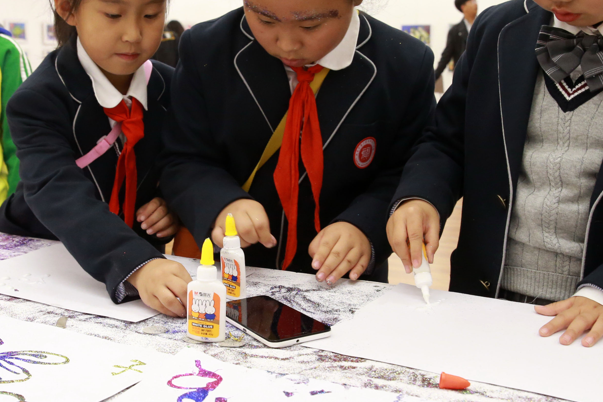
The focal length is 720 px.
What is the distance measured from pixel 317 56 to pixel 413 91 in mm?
206

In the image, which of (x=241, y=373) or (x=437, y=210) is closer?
(x=241, y=373)

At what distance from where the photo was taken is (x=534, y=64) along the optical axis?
1056 millimetres

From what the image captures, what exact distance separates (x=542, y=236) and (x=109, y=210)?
0.64m

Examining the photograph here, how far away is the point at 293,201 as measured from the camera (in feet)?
3.83

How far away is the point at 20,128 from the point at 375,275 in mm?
672

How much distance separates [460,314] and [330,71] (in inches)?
17.8

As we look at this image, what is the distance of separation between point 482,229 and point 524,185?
0.30 ft

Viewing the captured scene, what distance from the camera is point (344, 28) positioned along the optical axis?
1.08m

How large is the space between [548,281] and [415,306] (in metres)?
0.24

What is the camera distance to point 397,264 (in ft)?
11.3

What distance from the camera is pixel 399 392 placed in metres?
0.71

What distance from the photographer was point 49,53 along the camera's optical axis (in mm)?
1272

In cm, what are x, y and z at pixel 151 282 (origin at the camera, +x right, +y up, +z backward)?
(-20, -11, -92)

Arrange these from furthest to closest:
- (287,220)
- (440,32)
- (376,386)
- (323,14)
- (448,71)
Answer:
(440,32)
(448,71)
(287,220)
(323,14)
(376,386)

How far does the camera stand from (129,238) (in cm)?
100

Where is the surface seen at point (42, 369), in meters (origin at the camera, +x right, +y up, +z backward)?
(-0.27, -0.18, -0.73)

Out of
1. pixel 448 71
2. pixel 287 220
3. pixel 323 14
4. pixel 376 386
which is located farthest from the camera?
pixel 448 71

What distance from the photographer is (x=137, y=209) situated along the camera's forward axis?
130 cm

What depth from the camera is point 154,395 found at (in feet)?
2.22

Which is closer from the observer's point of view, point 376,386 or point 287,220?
point 376,386

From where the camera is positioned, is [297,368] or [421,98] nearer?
[297,368]

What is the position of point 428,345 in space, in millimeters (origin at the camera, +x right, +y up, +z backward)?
(144, -166, -837)
